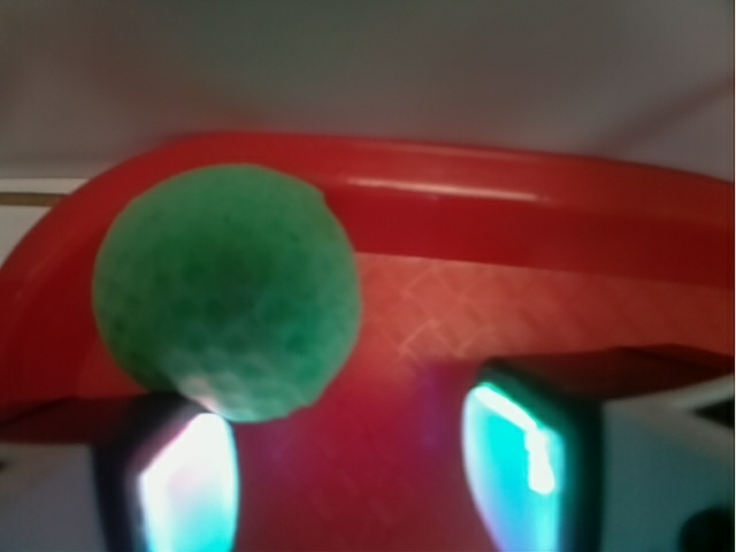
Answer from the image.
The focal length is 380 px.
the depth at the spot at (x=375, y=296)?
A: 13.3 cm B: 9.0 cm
B: 9.0 cm
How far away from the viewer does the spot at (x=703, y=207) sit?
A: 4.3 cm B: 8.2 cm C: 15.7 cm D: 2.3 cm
B: 8.2 cm
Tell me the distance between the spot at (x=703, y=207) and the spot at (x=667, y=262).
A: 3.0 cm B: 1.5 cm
B: 1.5 cm
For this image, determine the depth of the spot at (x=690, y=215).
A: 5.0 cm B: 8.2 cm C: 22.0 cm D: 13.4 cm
B: 8.2 cm
